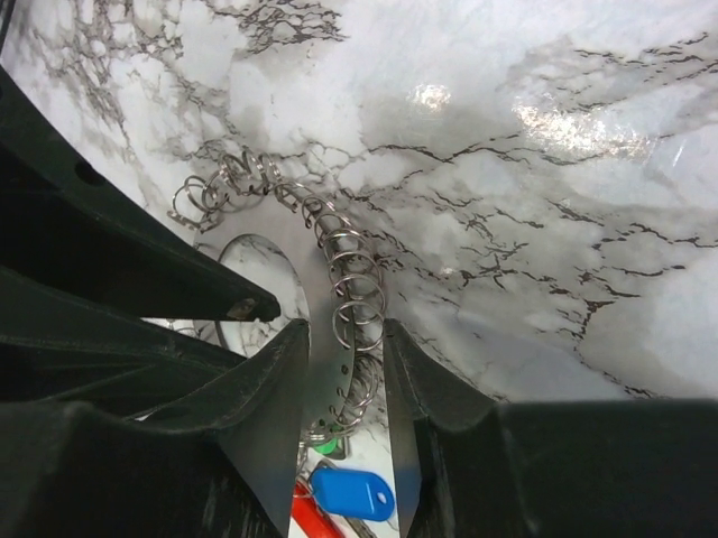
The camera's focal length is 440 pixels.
Checking the spot at x=183, y=75 against the spot at x=311, y=112, the farther from the camera turns out to be the spot at x=183, y=75.
Between the spot at x=695, y=85 and the spot at x=222, y=104, the distance is 8.0 inches.
The depth offset of the spot at x=222, y=104 relative to the spot at x=637, y=354 is 4.2 inches.
